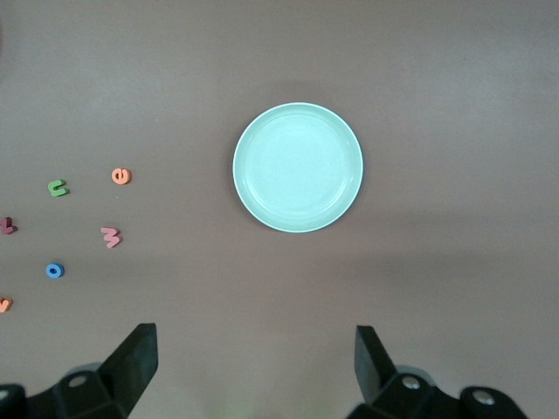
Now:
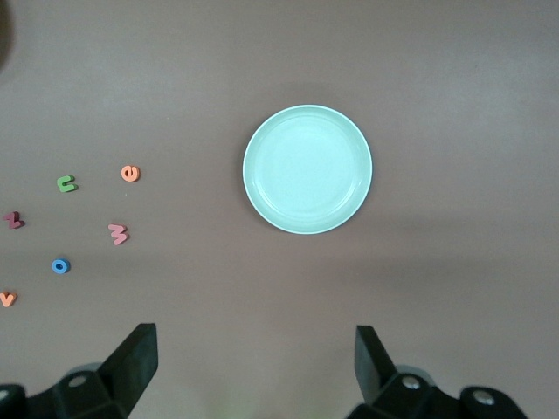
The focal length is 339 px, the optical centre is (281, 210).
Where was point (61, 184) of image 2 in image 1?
[52, 188]
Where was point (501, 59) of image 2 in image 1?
[491, 51]
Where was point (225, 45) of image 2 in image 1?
[212, 45]
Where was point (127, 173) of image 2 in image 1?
[117, 176]
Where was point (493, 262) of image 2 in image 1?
[489, 256]
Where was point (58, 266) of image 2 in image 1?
[51, 271]
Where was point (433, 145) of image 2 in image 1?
[424, 139]
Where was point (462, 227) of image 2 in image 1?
[456, 221]
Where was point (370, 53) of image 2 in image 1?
[358, 49]
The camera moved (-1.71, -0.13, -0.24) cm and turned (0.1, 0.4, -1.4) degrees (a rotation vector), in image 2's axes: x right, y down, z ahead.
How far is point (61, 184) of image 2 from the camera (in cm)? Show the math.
In image 1: (52, 188)
Lens distortion: small
With the camera's turn undone = (52, 188) rotated by (-0.1, -0.4, 1.4) degrees = (49, 183)
Shift in x = 49 - 61 = -12 px
Pixels from centre = 49 - 281 = -232 px
Depth = (focal length * move right - pixels from centre * move ahead) / shift = (339 * (-1.71) - (-232) * (-0.24)) / (-12) = (-579.69 - 55.68) / (-12) = -635.37 / (-12) = 52.9 cm
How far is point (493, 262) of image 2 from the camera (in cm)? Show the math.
In image 1: (489, 256)
Lens distortion: small
With the camera's turn undone = (489, 256) rotated by (-0.1, -0.4, 1.4) degrees = (485, 261)
Shift in x = 485 - 493 = -8 px, too small to triangulate
Depth ~ 57.8 cm
